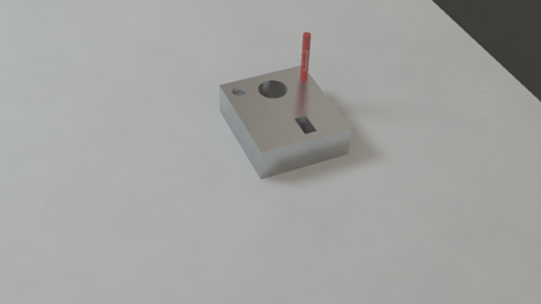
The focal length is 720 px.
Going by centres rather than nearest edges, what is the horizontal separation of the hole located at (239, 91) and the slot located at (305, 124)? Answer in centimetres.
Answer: 6.7 cm
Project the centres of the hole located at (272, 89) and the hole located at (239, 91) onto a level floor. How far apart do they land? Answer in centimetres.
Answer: 2.8 cm
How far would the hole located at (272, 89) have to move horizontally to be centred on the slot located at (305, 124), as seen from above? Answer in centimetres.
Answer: 5.1 cm
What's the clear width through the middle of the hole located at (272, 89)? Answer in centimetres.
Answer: 2.4 cm
